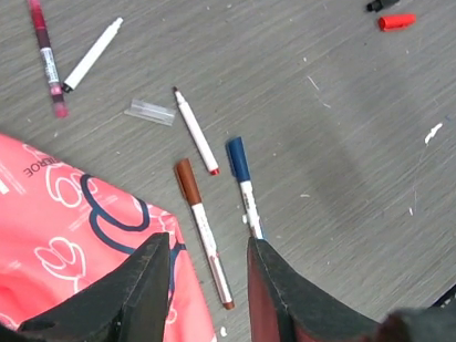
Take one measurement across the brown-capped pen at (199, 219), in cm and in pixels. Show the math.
Real size: about 14.0 cm
Edge pixels: (180, 161), (229, 309)
Size in the image = sqrt((229 - 180)^2 + (309 - 161)^2) = 156 px
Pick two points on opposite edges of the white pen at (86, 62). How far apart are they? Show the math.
Real size: about 8.3 cm
Edge pixels: (64, 91), (121, 19)
Size in the image = sqrt((121 - 64)^2 + (91 - 19)^2) = 92 px
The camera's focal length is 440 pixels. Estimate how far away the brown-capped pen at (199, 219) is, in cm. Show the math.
Distance = focal length * real size / size in the image = 440 * 14.0 / 156 = 39.5 cm
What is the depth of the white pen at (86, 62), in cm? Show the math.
Distance = focal length * real size / size in the image = 440 * 8.3 / 92 = 39.7 cm
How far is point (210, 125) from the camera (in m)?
0.406
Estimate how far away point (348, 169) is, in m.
0.441
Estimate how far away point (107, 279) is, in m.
0.101
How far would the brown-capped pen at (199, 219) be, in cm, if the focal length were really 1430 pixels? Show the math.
Distance = focal length * real size / size in the image = 1430 * 14.0 / 156 = 128.3 cm
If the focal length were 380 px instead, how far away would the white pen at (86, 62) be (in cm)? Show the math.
Distance = focal length * real size / size in the image = 380 * 8.3 / 92 = 34.3 cm
